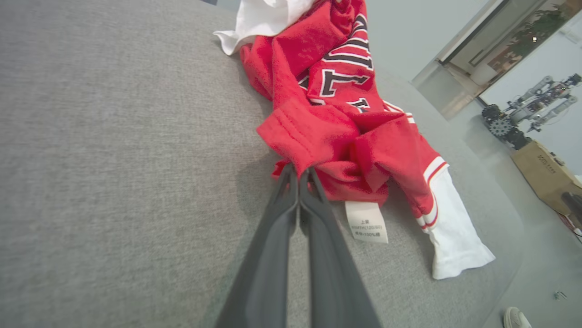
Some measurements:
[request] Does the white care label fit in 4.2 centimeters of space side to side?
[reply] Yes.
